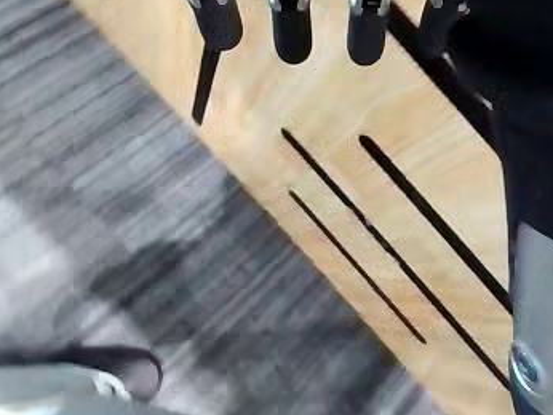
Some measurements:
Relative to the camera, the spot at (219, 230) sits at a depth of 27.5 inches.
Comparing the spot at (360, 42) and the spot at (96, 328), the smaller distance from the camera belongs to the spot at (360, 42).
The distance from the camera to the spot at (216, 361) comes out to 26.2 inches.
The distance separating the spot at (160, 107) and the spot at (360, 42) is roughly 23.0 inches.
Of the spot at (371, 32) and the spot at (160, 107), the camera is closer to the spot at (371, 32).
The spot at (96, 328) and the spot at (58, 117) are 11.0 inches apart.
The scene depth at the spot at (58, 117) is 26.8 inches.
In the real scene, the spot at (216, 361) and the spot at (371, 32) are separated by 22.8 inches, point to point.
